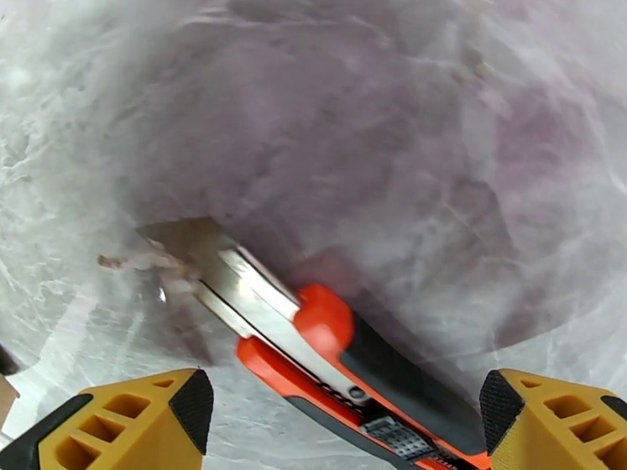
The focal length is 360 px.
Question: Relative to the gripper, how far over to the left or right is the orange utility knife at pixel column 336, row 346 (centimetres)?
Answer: Left 0.4 centimetres

